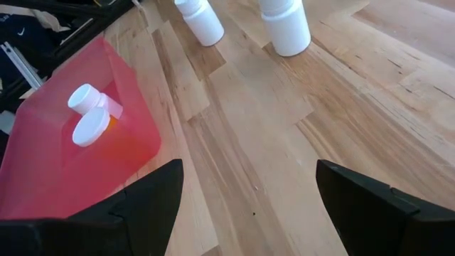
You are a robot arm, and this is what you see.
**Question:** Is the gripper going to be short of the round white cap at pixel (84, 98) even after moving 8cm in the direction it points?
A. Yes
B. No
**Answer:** A

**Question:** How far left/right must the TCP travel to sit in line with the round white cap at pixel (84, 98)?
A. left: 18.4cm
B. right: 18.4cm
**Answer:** A

